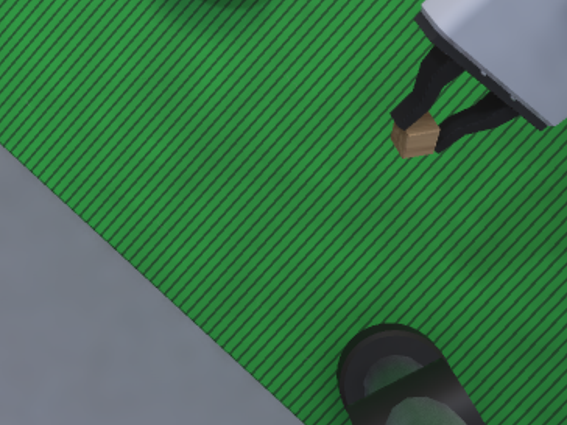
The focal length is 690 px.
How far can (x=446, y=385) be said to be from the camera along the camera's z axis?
1.791 feet

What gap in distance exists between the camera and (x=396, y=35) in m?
0.673

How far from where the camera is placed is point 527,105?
0.429m

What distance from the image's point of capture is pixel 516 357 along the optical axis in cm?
70.4

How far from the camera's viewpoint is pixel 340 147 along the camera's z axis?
2.237 feet

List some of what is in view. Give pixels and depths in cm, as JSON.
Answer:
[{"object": "cube", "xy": [416, 137], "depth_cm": 43.1}]

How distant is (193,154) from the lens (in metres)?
0.679

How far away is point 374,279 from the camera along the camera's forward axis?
2.278 ft
